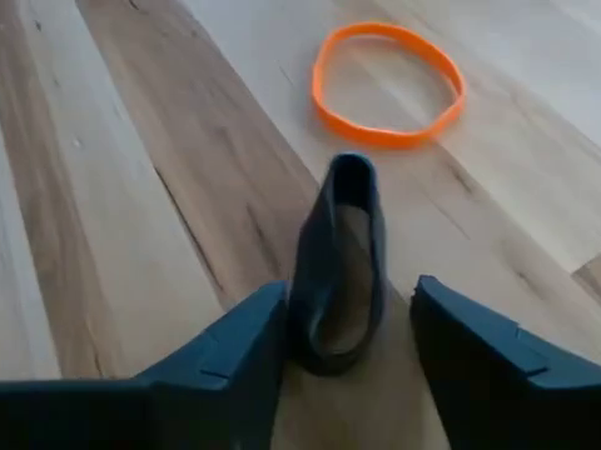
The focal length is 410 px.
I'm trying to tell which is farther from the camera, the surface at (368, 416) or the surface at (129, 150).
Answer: surface at (129, 150)
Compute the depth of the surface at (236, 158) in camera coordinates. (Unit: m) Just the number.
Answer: 0.140
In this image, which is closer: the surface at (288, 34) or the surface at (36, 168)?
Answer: surface at (36, 168)
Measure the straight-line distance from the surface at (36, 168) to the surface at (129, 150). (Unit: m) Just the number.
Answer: 0.032
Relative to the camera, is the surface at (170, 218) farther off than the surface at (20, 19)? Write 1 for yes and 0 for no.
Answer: 0
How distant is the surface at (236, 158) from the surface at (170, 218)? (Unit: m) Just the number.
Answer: 0.030
